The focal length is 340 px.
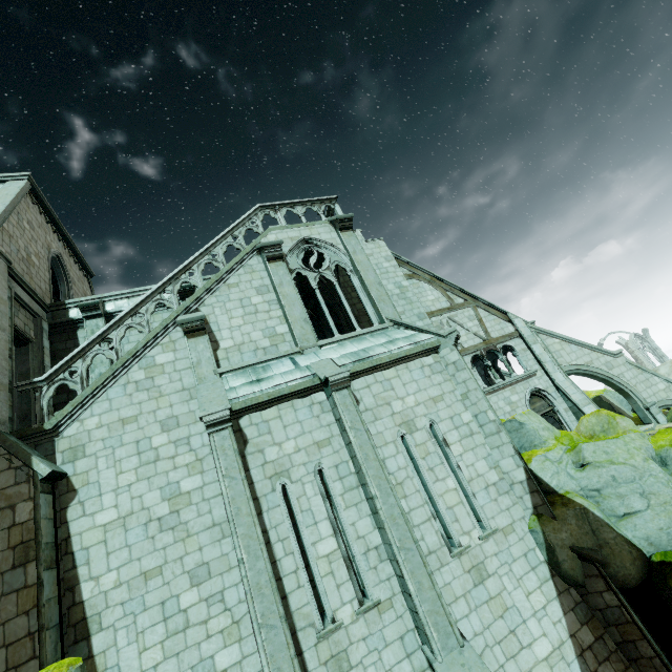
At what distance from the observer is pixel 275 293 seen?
11.7m

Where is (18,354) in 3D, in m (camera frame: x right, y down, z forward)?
(-10.01, 0.58, 10.59)

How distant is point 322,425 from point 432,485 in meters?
3.22

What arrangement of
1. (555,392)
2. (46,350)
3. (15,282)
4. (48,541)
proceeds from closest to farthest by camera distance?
(48,541) < (15,282) < (46,350) < (555,392)

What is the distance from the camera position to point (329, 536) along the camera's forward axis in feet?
25.3

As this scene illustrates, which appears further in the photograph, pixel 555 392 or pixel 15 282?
pixel 555 392

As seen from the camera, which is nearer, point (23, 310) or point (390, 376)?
point (390, 376)

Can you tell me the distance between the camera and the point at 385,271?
1686 centimetres

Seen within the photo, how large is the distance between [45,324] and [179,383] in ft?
20.6

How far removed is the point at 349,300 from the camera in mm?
15523

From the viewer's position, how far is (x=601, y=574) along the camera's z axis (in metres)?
7.91

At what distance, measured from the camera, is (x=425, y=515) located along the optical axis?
27.4 ft

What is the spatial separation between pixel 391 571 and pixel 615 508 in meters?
6.19

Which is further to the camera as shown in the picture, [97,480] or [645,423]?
[645,423]

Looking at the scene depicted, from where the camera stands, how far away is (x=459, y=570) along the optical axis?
791 centimetres

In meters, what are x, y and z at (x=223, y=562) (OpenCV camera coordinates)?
(-2.65, 5.31, 7.89)

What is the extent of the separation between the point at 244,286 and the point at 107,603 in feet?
29.0

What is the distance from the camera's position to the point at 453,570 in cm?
789

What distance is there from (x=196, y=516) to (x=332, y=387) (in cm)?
453

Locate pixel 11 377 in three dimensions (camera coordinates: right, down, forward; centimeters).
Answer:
(-870, 111, 899)

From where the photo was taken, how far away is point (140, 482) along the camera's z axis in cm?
830

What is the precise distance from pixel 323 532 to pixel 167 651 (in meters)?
3.89

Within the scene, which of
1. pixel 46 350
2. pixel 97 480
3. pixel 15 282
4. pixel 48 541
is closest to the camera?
pixel 48 541
